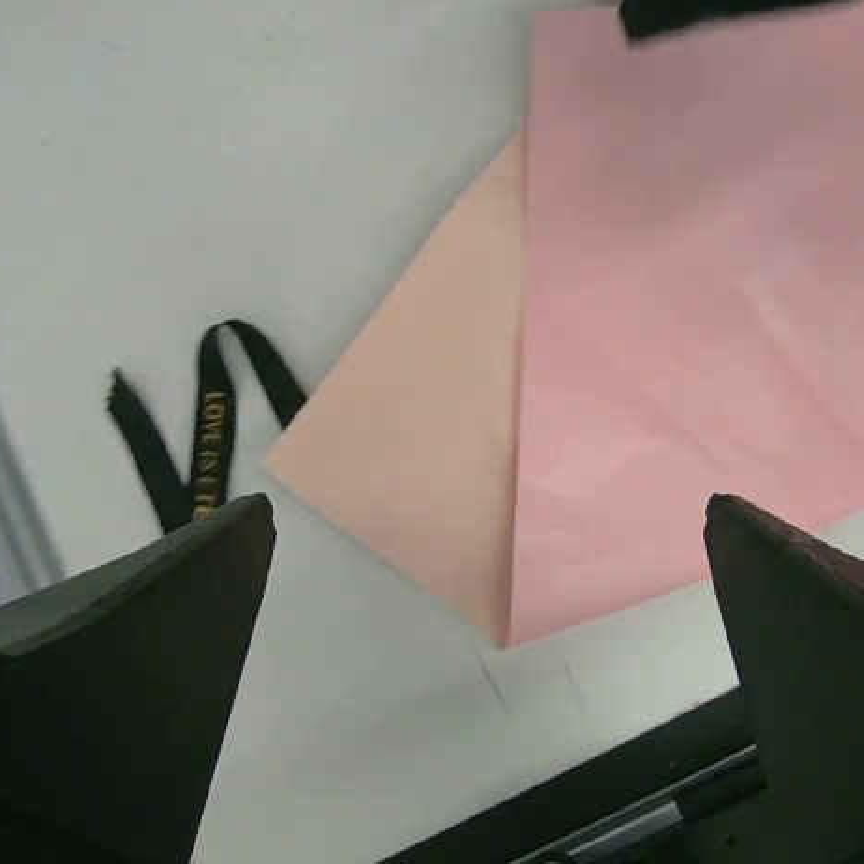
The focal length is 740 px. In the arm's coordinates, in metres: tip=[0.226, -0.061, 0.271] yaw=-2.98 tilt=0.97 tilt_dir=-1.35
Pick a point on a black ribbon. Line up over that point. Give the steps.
Black ribbon: pixel (180, 504)
Where the gripper would land: (536, 496)
Offset right in the picture ≈ -0.209 m
Offset up in the picture ≈ -0.004 m
Picture right, in the arm's axes = (cos(yaw), sin(yaw)) = (cos(-2.98), sin(-2.98)) = (-0.987, -0.161)
Picture up, in the arm's axes = (-sin(yaw), cos(yaw)) = (0.161, -0.987)
Move = offset right × picture right + offset up × picture up = -0.209 × (-0.987, -0.161) + (-0.004) × (0.161, -0.987) = (0.206, 0.038) m
Goal = tip + move = (0.226, -0.061) + (0.206, 0.038) = (0.432, -0.023) m
Length of the move = √(0.206² + 0.038²) = 0.209 m
Lined up before moving (within 0.02 m)? 0.209 ≥ 0.02, so no
